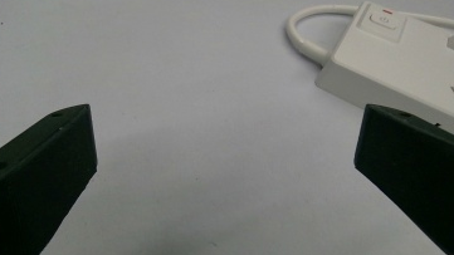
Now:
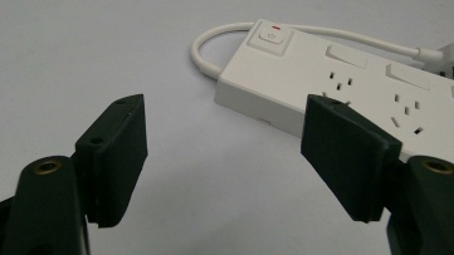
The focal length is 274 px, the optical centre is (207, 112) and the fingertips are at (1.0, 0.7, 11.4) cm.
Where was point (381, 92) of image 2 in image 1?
out of view
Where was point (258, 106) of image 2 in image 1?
[372, 94]
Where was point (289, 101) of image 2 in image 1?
[414, 91]
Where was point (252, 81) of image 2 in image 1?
[368, 65]
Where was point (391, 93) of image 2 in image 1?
out of view
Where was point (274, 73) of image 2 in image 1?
[392, 60]
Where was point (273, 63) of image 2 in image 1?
[389, 49]
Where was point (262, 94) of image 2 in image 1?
[381, 81]
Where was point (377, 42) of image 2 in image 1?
out of view
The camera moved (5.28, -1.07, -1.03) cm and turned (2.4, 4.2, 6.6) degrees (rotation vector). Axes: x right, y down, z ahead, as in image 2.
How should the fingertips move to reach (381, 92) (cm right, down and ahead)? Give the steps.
Same point in image 1: out of view, so can't triangulate
Estimated depth ≈ 18.5 cm
Right of the camera ≈ 11.9 cm
Down from the camera ≈ -1.3 cm
Offset = (right, down, depth) − fingertips = (11.9, -1.3, 18.5) − (1.0, 0.7, 11.4) = (10.9, -2.0, 7.1) cm
Would the fingertips close on that exact spot? no
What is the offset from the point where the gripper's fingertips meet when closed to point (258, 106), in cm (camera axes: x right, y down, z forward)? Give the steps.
Same point in image 1: (372, 94)
Lens distortion: small
With the camera's turn undone = (372, 94) rotated by (-2.4, -4.2, -6.6) degrees = (343, 89)
Parallax in x = 343 − 258 = 85 px
Pixels from centre = 343 − 207 = 136 px
Depth = (focal length × move right − pixels from centre × move ahead) ÷ parallax = (274 × 5.28 − 136 × (-1.03)) ÷ 85 = (1446.72 − (-140.08)) ÷ 85 = 1586.8 ÷ 85 = 18.7 cm
Right of the camera = (x − centre x) × depth ÷ focal length = (258 − 207) × 18.7 ÷ 274 = 3.5 cm
Down from the camera = (y − centre y) × depth ÷ focal length = (106 − 112) × 18.7 ÷ 274 = -0.4 cm
Offset = (right, down, depth) − fingertips = (3.5, -0.4, 18.7) − (1.0, 0.7, 11.4) = (2.5, -1.1, 7.3) cm
Would the fingertips close on that exact spot? no
